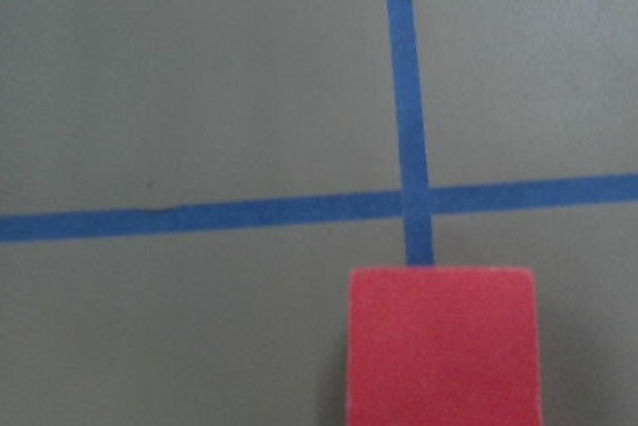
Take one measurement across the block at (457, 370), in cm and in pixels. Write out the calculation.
Real size ≈ 5.6 cm
Opposite edges: (348, 370), (537, 370)
Size in pixels = 537 − 348 = 189 px
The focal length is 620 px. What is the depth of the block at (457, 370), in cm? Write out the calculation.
Distance from the camera = focal length × real size ÷ size in pixels = 620 × 5.6 ÷ 189 = 18.4 cm
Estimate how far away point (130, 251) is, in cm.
25.3
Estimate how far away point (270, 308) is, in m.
0.242
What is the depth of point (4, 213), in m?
0.261
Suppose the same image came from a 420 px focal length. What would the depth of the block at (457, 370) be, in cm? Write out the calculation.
Distance from the camera = focal length × real size ÷ size in pixels = 420 × 5.6 ÷ 189 = 12.4 cm
